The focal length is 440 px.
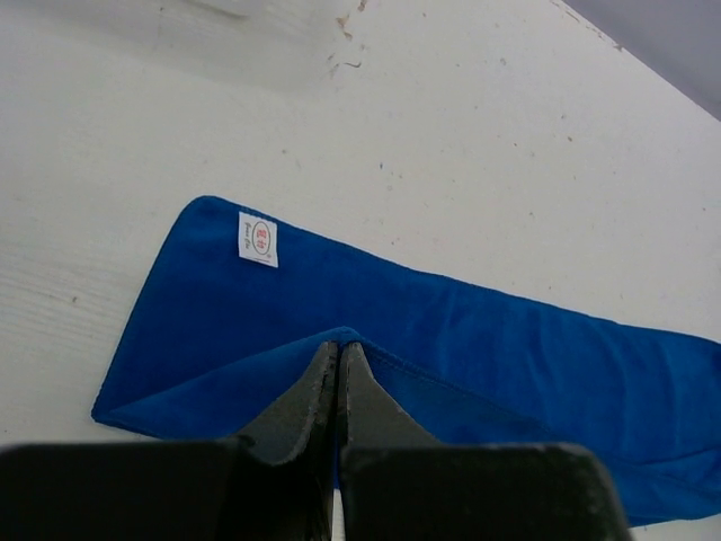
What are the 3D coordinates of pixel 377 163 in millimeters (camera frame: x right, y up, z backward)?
(8, 86, -341)

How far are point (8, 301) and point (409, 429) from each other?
0.23 meters

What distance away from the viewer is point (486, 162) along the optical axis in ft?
1.30

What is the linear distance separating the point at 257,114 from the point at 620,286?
0.38 metres

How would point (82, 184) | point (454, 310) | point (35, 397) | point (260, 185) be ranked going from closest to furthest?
point (35, 397) < point (82, 184) < point (260, 185) < point (454, 310)

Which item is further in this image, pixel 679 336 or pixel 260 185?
pixel 679 336

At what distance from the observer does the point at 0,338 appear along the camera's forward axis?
21.0 cm

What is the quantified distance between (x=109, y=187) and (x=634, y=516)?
461mm

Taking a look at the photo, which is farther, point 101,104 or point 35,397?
point 101,104

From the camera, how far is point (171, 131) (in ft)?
0.90

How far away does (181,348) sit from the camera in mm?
243

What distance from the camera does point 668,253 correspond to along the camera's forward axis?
49.7 cm

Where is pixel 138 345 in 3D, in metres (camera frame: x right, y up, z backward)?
(-0.123, -0.038, -0.234)

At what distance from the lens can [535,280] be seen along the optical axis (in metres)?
0.39

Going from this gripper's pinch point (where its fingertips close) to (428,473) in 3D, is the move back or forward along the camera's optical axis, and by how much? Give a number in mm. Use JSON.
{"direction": "back", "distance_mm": 116}

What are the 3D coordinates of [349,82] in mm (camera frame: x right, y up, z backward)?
(-14, 153, -351)

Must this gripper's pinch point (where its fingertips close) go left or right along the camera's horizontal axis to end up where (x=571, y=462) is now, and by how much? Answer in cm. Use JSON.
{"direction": "right", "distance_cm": 2.3}

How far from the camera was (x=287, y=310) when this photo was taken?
0.28 meters

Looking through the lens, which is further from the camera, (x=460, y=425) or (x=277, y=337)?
(x=460, y=425)

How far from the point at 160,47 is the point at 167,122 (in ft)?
0.18

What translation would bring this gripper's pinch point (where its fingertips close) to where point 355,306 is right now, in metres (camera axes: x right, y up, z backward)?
(0.000, 0.003, -0.149)

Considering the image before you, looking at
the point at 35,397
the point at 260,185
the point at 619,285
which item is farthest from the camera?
the point at 619,285

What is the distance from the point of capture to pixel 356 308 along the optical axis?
297 mm

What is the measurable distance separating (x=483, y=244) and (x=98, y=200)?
27.9 cm

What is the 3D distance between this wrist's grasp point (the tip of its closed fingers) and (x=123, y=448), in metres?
0.12

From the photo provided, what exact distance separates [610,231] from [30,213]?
1.598ft

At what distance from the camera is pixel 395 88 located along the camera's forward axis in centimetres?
37.2
